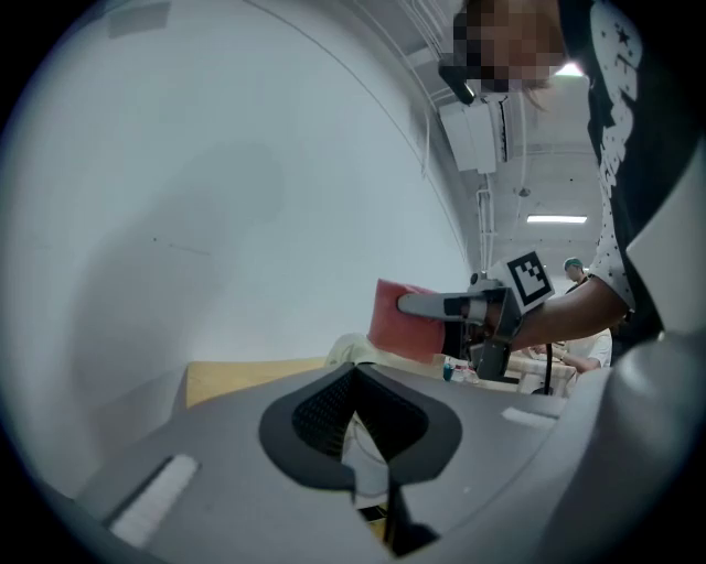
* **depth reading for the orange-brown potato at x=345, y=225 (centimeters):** No orange-brown potato visible
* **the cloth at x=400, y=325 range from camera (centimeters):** 21
